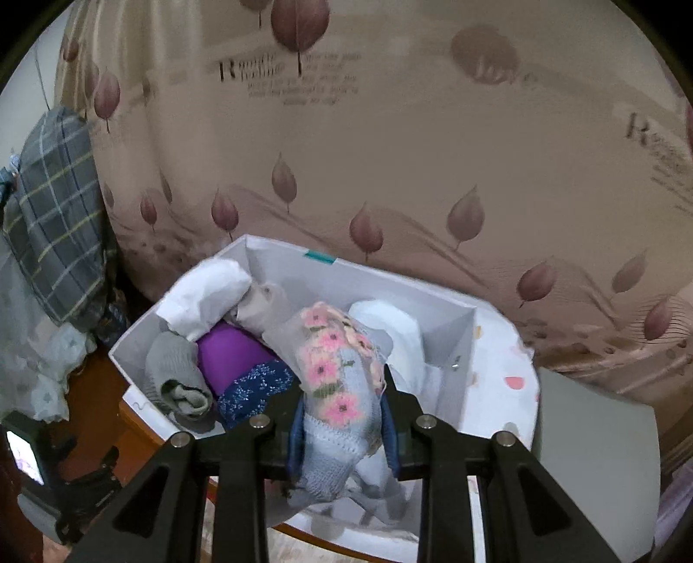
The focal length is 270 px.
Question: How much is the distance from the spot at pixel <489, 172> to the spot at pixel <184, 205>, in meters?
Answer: approximately 0.565 meters

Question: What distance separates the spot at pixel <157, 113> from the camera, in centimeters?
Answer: approximately 34.4 centimeters

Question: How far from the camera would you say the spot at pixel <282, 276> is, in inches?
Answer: approximately 13.5 inches

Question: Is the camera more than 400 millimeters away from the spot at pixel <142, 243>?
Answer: yep

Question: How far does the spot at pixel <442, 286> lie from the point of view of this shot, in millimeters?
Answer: approximately 449 millimeters

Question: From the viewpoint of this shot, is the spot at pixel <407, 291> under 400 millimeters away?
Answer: yep

